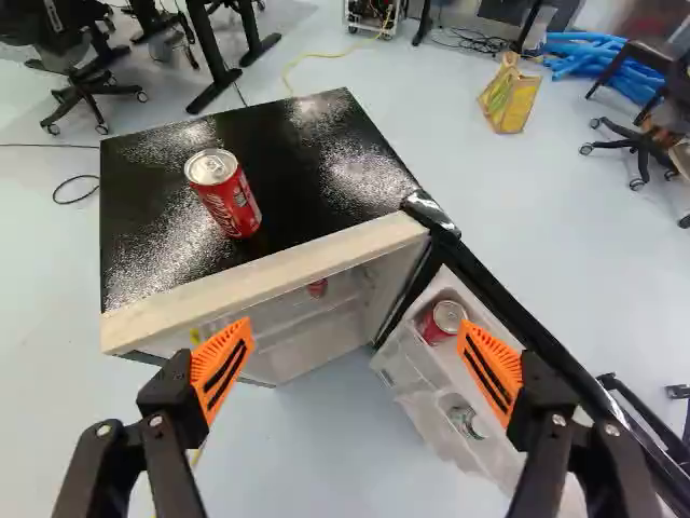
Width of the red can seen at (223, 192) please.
about 0.058 m
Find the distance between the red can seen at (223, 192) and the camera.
about 0.289 m
